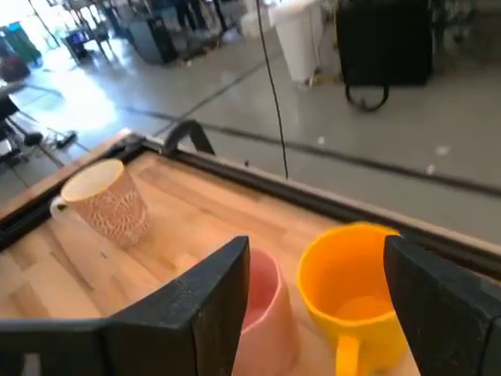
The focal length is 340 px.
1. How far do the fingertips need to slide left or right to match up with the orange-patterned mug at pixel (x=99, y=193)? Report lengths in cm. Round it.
Approximately 25 cm to the left.
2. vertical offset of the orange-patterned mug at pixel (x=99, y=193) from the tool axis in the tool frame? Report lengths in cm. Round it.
You'd move 10 cm down.
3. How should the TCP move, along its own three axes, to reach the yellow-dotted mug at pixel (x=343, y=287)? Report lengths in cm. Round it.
You'd move 4 cm to the right, 15 cm down and 17 cm forward.
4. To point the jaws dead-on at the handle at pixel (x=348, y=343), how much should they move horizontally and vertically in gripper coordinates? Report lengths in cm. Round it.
To line the gripper up with the handle at pixel (x=348, y=343) in its own frame, it should move 3 cm to the right and 13 cm down.
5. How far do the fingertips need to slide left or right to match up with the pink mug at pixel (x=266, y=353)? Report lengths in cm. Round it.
Approximately 3 cm to the left.
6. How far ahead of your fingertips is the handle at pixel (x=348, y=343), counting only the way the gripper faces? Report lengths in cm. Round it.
It's 9 cm.
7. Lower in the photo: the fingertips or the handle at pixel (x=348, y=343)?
The handle at pixel (x=348, y=343) is lower in the photo.
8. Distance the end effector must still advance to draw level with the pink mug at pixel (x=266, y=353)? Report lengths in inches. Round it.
4 in more.
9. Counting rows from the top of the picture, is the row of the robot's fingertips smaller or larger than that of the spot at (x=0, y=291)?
The row number is smaller for the robot's fingertips.
